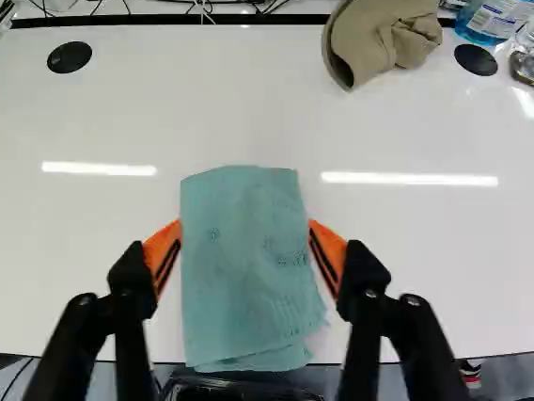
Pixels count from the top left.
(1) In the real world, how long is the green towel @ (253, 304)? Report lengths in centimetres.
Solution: 23.6 centimetres.
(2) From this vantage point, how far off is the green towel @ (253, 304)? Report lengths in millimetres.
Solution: 253 millimetres.
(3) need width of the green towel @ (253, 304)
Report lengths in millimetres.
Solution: 159 millimetres.
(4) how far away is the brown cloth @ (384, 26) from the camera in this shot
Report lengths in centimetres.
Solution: 41.8 centimetres.
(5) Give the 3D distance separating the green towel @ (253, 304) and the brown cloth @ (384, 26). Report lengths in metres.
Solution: 0.530 metres.
